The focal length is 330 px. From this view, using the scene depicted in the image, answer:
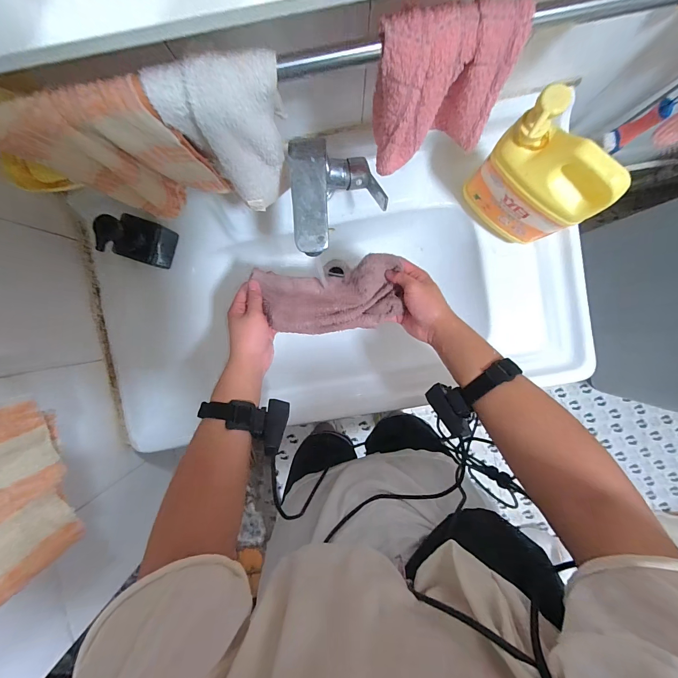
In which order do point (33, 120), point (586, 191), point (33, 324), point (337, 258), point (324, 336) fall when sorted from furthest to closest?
point (337, 258) > point (324, 336) > point (33, 324) > point (586, 191) > point (33, 120)

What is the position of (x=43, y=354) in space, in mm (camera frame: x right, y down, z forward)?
(-408, 21, 456)

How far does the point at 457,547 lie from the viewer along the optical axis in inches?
12.19

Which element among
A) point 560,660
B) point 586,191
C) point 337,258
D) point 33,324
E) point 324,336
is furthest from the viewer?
point 337,258

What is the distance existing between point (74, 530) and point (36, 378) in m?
0.213

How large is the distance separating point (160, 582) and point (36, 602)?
0.816 feet

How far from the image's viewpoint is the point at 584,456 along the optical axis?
309 mm

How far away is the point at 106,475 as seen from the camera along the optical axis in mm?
508

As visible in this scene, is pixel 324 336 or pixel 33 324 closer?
pixel 33 324

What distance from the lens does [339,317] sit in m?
0.492

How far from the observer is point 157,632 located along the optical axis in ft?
0.770

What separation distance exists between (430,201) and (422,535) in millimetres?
505

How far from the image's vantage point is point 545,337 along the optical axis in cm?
57.4

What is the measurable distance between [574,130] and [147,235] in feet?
2.550

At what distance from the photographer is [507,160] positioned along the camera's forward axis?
1.317ft

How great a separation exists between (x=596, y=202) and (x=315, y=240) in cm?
32.1

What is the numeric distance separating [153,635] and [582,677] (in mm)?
270

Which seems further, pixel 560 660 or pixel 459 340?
pixel 459 340

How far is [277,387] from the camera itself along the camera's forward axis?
1.967 ft

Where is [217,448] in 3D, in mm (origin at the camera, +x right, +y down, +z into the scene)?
(-142, 128, 385)

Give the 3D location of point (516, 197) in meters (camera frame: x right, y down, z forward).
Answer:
(0.236, -0.188, 0.439)

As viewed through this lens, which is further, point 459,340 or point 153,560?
point 459,340

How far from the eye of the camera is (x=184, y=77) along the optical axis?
0.850ft
